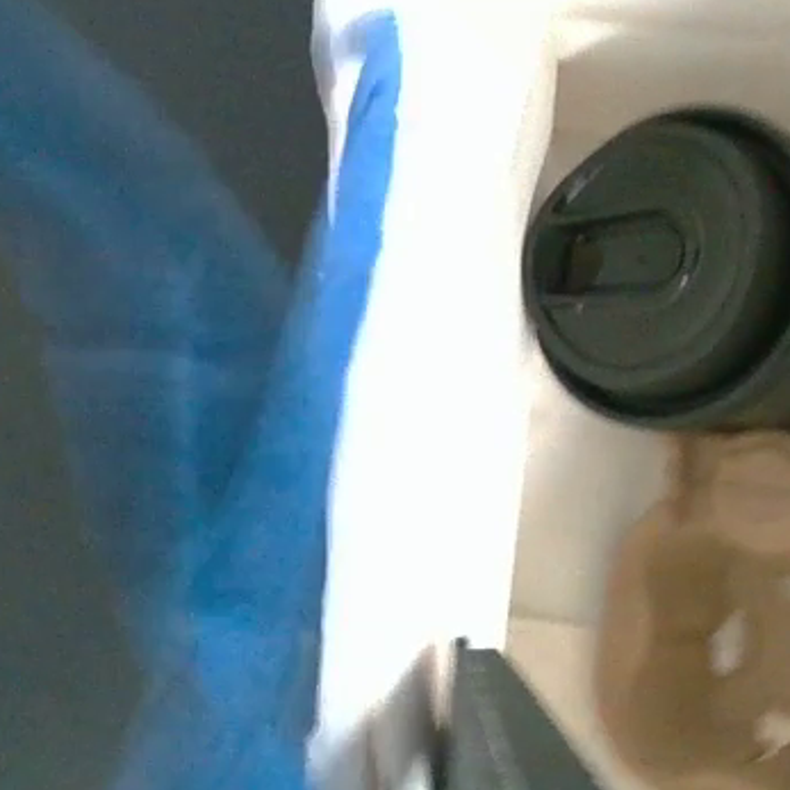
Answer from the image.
how far away is the black cup from the camera in this shot
A. 10.6 cm
B. 21.7 cm
C. 5.1 cm

B.

How wide is the black lid at (665, 249) from the gripper's point of view?
A. 7.0 cm
B. 13.5 cm
C. 50.9 cm
D. 26.2 cm

A.

distance from the black lid at (665, 249) to the black cup at (700, 283)?

1.4 cm.

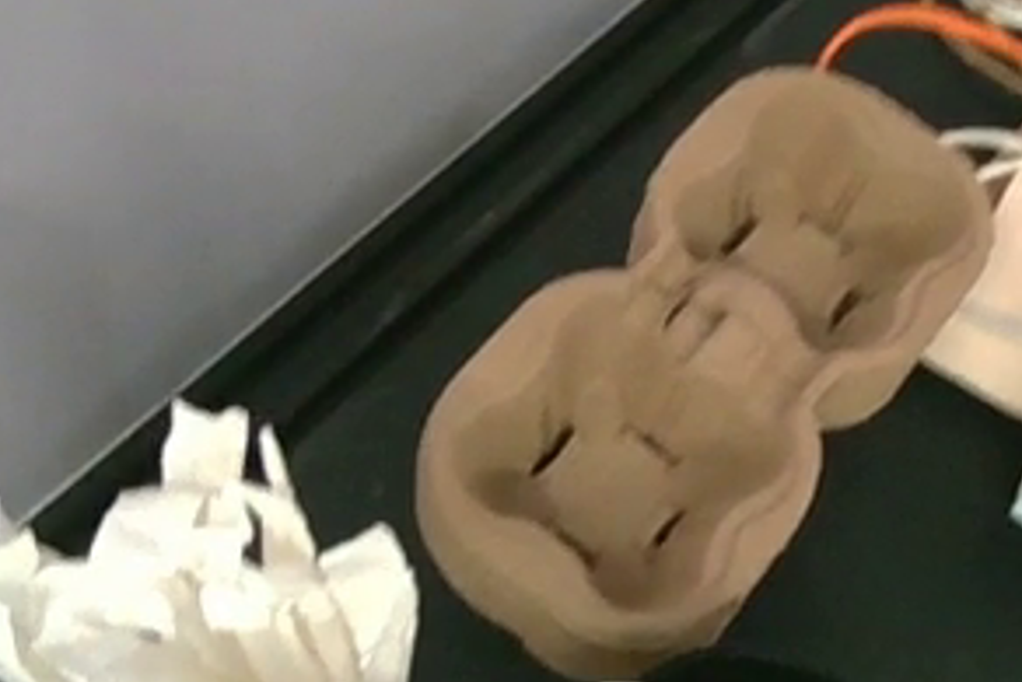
how far away is the brown cup carrier from the camera in this shot
A. 44.1 cm
B. 82.4 cm

A.

How wide is the brown cup carrier from the gripper's point of view?
A. 9.2 cm
B. 19.0 cm

A.

